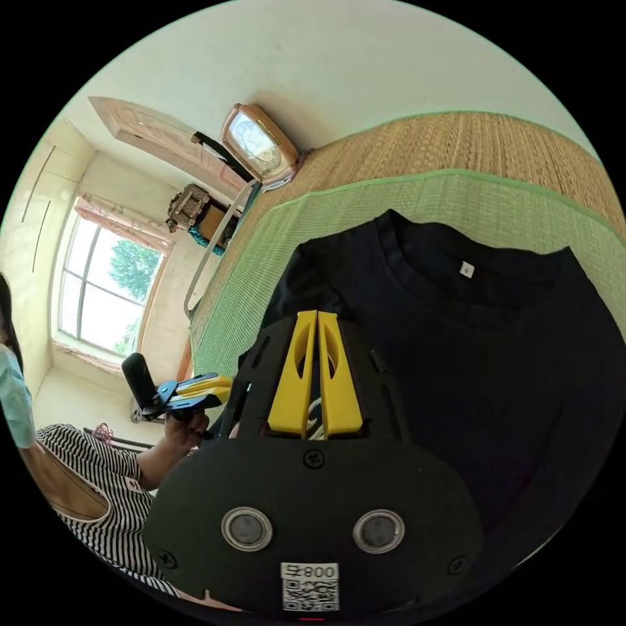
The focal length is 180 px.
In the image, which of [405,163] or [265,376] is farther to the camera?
[405,163]

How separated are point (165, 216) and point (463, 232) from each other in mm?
3004

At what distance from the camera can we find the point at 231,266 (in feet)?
2.026

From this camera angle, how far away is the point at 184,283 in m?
2.343

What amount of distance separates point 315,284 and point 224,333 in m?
0.339

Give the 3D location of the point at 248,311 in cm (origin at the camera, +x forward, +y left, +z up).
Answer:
(39.4, 15.1, 1.3)

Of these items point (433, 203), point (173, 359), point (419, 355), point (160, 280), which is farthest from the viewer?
point (173, 359)

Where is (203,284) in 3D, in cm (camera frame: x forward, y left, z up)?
(251.0, 173.2, 50.7)

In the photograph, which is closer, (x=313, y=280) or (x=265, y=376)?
(x=265, y=376)

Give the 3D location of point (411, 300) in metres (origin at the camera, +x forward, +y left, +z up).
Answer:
(0.151, -0.087, 0.015)

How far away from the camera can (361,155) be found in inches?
11.59

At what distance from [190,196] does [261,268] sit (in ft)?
5.988

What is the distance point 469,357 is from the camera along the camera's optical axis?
0.107m

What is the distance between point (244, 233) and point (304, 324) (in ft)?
2.343

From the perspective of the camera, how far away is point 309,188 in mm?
396

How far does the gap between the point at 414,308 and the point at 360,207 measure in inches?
7.44

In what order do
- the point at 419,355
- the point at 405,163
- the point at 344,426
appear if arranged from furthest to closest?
the point at 405,163, the point at 419,355, the point at 344,426

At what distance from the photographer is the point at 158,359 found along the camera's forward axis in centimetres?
243.0

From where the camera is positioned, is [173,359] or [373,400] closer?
[373,400]

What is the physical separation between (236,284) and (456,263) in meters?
0.538

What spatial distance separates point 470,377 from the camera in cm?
10.1

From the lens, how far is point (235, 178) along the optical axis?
1.104m

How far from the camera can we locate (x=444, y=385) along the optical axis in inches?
4.48
